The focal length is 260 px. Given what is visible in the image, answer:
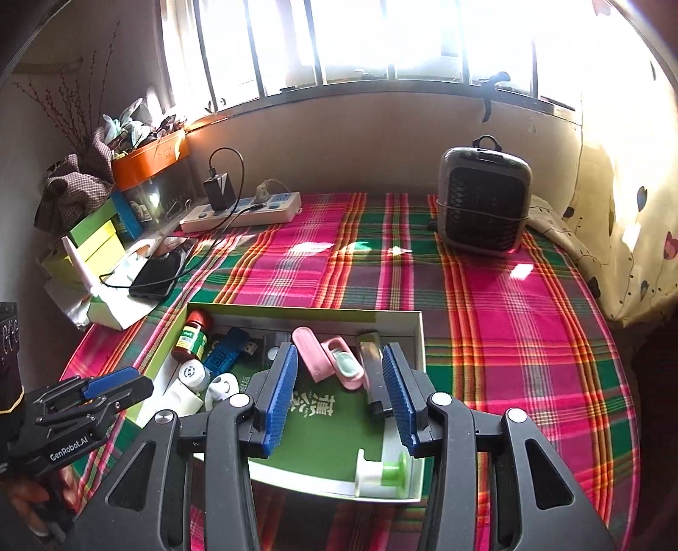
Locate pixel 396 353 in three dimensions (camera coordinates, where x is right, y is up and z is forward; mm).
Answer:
(25, -29, 106)

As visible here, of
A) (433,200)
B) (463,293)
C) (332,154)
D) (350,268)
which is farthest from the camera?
(332,154)

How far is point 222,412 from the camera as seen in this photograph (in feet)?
0.228

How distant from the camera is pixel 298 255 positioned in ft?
1.150

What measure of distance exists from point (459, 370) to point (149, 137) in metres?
0.705

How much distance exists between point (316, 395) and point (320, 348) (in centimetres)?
3.9

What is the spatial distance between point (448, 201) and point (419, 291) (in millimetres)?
116

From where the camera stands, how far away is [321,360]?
198 millimetres

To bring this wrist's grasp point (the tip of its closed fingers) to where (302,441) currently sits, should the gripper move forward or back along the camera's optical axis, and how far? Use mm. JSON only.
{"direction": "forward", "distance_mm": 41}

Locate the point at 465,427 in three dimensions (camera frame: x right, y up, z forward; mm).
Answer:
(38, -42, 61)

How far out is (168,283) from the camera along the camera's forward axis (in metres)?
0.327

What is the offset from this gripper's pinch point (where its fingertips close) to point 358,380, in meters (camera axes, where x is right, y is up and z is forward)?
(0.016, -0.041, 0.071)

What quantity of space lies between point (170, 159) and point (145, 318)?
0.421 m

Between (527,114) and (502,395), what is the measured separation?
470mm

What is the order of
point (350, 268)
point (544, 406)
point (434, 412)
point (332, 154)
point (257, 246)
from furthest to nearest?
point (332, 154), point (257, 246), point (350, 268), point (544, 406), point (434, 412)

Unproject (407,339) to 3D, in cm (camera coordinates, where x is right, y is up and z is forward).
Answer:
(6.3, -4.9, 22.4)

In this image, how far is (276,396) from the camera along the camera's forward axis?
0.082m

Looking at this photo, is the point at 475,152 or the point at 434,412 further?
the point at 475,152

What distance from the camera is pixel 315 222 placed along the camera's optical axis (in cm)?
41.4

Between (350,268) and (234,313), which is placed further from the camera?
(350,268)

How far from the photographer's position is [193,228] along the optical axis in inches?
18.12

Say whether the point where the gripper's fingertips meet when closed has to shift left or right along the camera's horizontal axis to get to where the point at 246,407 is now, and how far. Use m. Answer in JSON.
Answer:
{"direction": "left", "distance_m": 0.030}

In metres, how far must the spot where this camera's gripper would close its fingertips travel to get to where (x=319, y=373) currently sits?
0.074

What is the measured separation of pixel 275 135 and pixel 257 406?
553 millimetres

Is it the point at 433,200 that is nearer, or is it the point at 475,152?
the point at 475,152

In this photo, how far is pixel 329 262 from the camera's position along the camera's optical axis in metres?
0.327

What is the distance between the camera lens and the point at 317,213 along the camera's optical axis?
0.439 metres
